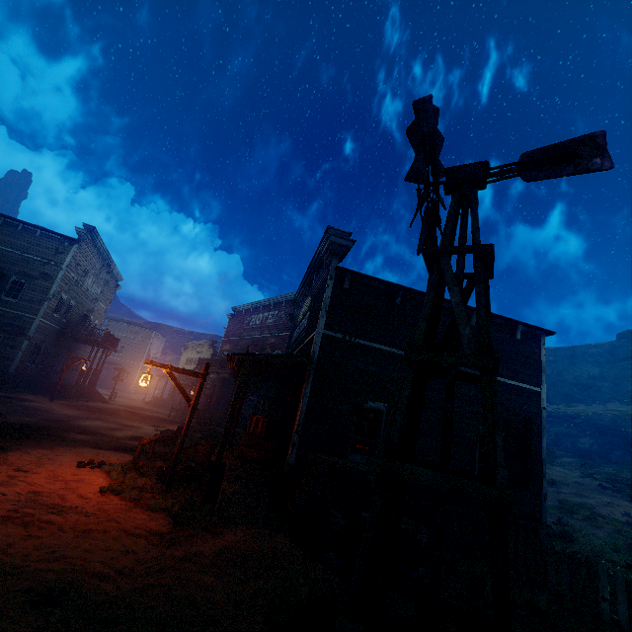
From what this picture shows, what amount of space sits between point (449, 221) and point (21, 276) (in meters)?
28.2

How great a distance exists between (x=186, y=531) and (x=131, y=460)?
231 inches

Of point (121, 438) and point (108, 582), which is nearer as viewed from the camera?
point (108, 582)

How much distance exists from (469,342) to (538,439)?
8.79m

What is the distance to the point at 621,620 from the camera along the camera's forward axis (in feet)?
20.1

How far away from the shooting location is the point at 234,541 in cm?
541

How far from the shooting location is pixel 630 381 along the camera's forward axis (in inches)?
2076

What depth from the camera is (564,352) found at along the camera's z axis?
6316cm

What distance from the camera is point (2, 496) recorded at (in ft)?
19.2

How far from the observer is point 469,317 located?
10828 millimetres

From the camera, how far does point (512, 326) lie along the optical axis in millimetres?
11102

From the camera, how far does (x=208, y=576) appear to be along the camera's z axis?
15.2ft

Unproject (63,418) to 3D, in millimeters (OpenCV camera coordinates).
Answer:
(-12307, 4985, 15414)

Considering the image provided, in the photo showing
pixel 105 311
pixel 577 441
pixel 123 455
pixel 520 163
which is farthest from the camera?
pixel 577 441

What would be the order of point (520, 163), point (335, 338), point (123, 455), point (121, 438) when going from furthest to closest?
point (121, 438) → point (123, 455) → point (335, 338) → point (520, 163)

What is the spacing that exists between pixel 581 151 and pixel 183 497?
34.2ft

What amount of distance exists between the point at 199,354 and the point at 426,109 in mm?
39672

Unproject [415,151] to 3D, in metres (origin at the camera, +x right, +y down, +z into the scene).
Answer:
(1.60, -2.65, 5.09)

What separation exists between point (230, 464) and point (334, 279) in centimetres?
601

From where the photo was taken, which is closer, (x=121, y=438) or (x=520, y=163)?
(x=520, y=163)

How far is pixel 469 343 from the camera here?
4066mm

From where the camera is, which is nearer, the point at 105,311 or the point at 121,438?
the point at 121,438

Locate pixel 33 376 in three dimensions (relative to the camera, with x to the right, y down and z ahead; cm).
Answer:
(-2122, 456, 2370)
